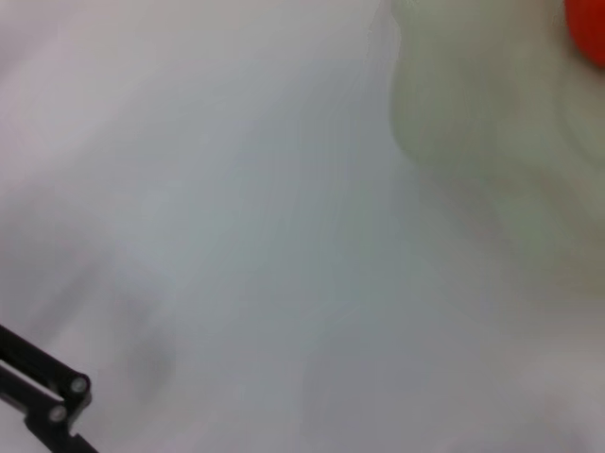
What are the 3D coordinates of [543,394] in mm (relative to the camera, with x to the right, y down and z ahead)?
(83, 60, 206)

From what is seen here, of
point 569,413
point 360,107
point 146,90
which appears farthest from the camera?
point 146,90

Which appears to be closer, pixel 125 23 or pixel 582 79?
pixel 582 79

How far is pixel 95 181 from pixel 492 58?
0.727 ft

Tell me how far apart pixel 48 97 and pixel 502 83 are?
28.4cm

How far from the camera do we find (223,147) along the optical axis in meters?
0.30

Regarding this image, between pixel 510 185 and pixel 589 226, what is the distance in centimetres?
3.3

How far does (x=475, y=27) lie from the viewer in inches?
9.46

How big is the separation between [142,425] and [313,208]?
0.409 feet

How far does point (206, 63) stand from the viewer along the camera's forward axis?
0.34m

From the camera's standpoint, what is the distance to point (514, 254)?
228 mm

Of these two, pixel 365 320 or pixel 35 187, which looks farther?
pixel 35 187

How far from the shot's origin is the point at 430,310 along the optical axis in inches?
9.10

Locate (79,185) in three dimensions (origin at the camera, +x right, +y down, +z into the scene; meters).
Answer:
(-0.132, -0.024, 0.332)

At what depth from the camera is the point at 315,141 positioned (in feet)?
0.94

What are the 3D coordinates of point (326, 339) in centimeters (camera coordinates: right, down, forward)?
(0.7, 4.7, 24.2)

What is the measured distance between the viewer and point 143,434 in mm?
256

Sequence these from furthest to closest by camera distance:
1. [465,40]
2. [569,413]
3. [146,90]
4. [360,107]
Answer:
[146,90] → [360,107] → [465,40] → [569,413]

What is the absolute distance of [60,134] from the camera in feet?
1.17

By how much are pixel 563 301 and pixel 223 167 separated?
0.17m

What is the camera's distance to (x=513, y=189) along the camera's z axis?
232mm

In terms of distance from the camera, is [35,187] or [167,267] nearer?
[167,267]

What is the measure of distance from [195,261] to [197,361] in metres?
0.05
